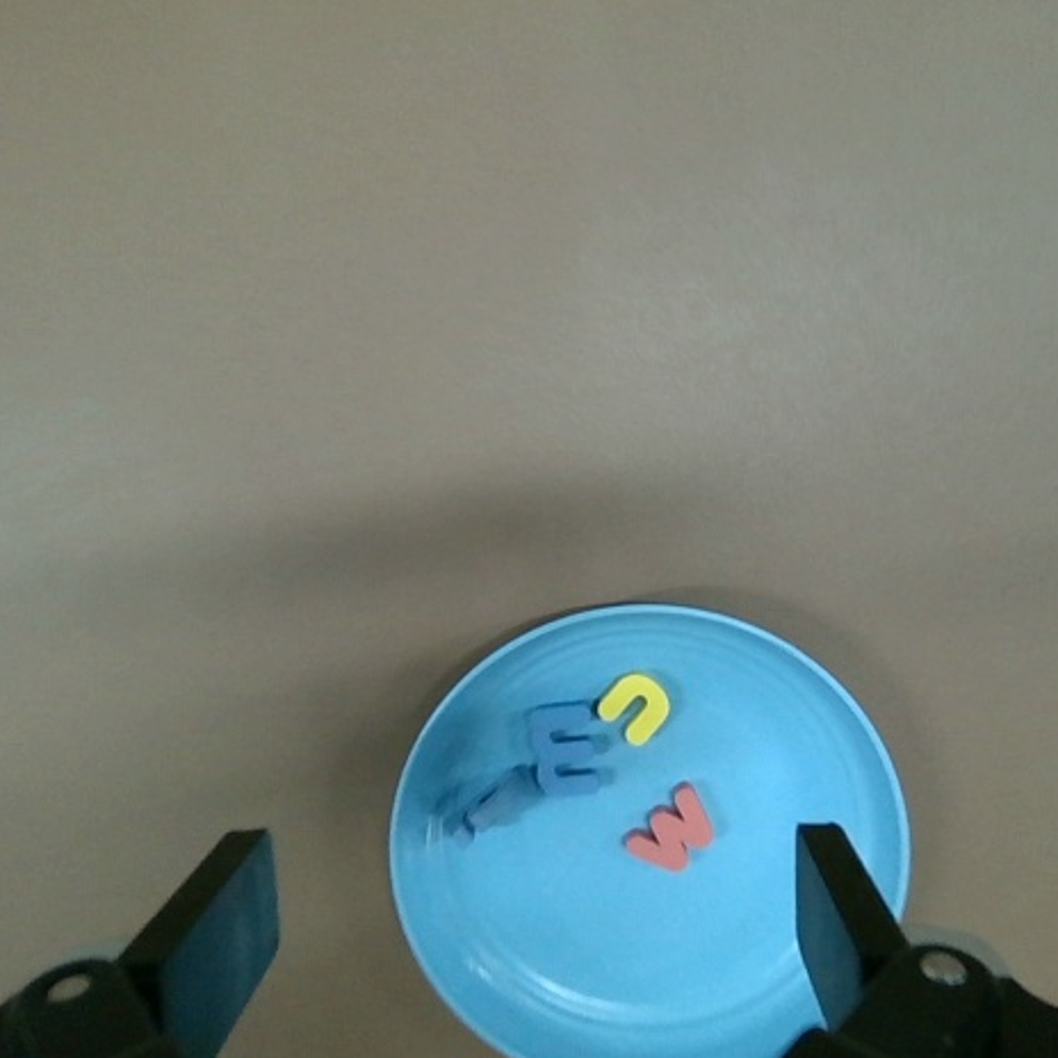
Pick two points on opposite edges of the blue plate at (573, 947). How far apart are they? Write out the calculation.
Physical size ≈ 19.7 cm
Edges: (391, 832), (908, 832)
Apparent size = 908 - 391 = 517 px
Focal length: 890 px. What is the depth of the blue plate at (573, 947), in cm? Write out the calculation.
Distance = focal length · physical size / apparent size = 890 · 19.7 / 517 = 33.9 cm
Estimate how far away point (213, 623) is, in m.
0.357
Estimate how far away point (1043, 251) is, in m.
0.332
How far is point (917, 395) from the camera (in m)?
0.339
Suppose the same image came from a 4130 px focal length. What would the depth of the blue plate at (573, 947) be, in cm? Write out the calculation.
Distance = focal length · physical size / apparent size = 4130 · 19.7 / 517 = 157.4 cm
